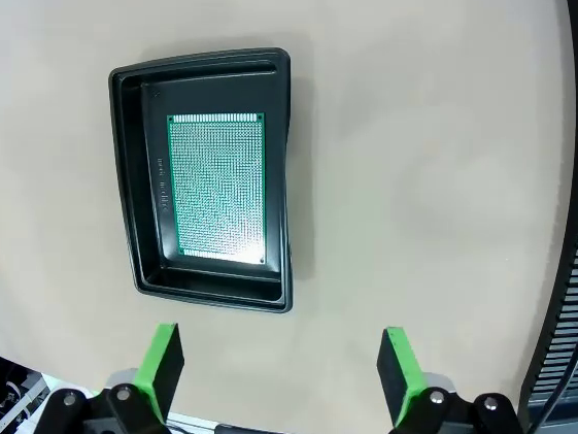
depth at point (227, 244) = 0.301 m.
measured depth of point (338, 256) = 0.283 m.
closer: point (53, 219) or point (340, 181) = Point (340, 181).
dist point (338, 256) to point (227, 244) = 0.092 m.
